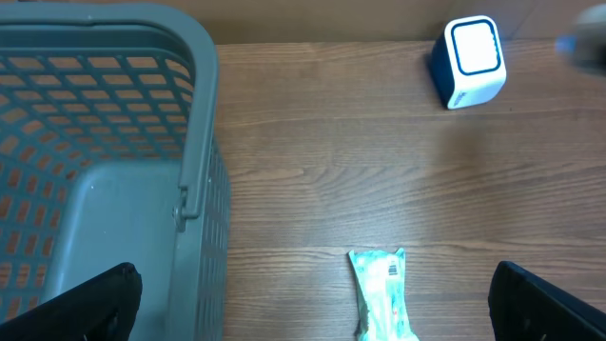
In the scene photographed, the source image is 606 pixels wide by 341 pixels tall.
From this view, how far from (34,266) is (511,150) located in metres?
0.715

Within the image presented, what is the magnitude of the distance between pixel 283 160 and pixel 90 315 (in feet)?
1.417

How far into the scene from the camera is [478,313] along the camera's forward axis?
0.423 m

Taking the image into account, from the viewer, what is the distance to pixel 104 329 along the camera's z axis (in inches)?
3.08

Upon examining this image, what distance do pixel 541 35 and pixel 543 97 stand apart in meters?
0.133

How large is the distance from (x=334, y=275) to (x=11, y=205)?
40.6 centimetres

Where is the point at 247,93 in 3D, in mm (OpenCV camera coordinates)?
(-97, -135, 545)

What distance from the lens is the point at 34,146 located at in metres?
0.378

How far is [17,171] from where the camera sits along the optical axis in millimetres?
363

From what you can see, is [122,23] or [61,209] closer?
[122,23]

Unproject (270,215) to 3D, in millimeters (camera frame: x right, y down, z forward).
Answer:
(-49, 69, 471)

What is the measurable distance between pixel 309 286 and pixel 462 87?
1.259 ft

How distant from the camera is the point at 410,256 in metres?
0.449

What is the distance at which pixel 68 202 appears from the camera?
452mm

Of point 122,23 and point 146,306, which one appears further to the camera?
point 146,306

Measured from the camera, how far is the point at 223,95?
1.783ft

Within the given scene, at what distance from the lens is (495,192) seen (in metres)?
0.481

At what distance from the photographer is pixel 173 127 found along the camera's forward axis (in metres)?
0.385

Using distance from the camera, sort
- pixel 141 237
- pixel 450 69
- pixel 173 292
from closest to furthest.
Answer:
pixel 173 292 → pixel 141 237 → pixel 450 69

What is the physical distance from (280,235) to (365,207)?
137 millimetres

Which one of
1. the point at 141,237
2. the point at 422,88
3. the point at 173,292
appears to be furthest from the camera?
the point at 422,88

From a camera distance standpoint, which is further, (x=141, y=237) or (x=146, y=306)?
(x=141, y=237)

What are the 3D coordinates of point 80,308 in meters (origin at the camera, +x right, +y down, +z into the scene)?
(-0.050, 0.031, 0.069)
